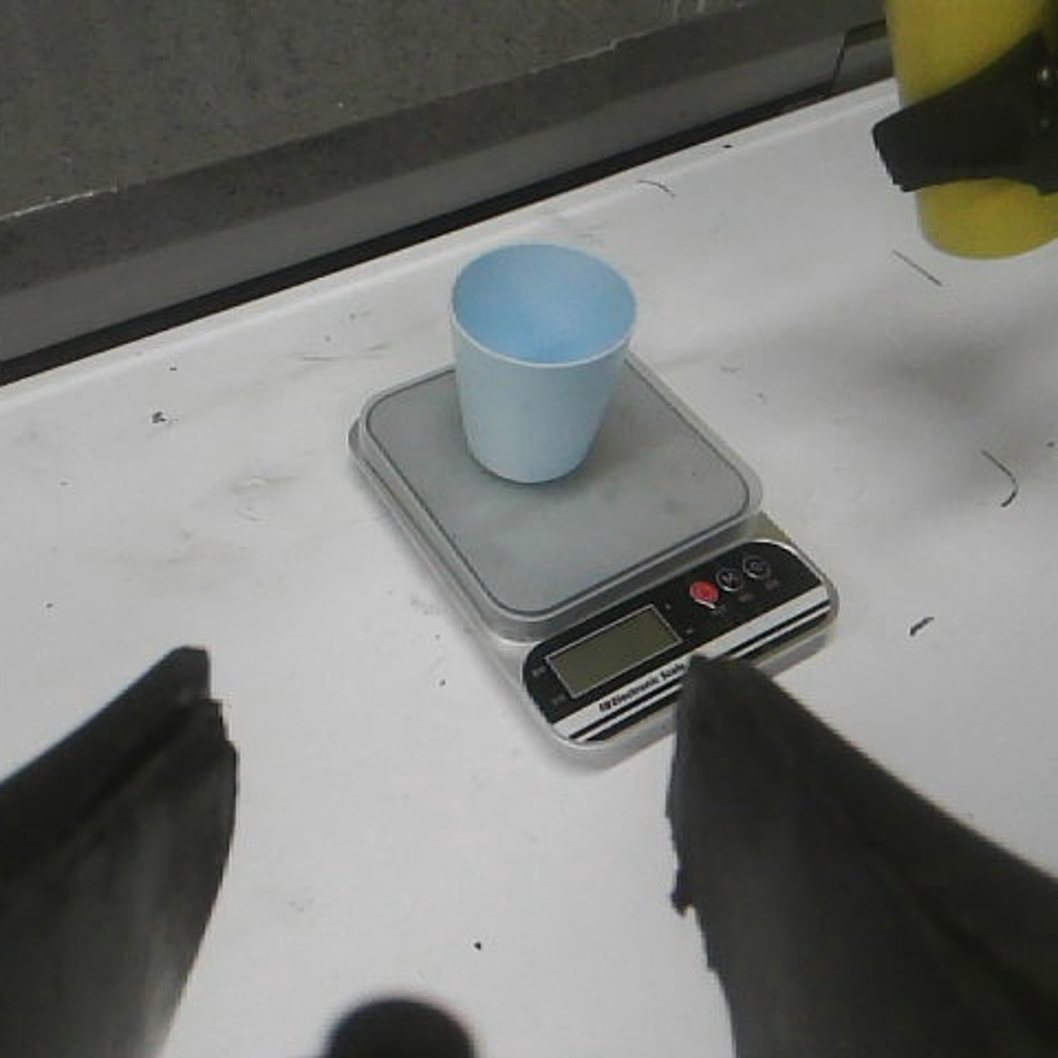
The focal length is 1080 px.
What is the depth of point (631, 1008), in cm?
36.7
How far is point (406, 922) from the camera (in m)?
0.383
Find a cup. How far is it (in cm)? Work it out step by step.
Position in the image: (543, 314)
Edges: (544, 245), (544, 479)
Size in pixels = 479 - 245 = 234 px
Real size ≈ 9.8 cm
Depth = focal length × real size / size in pixels = 1080 × 9.8 / 234 = 45.2 cm
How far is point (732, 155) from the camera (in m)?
0.719
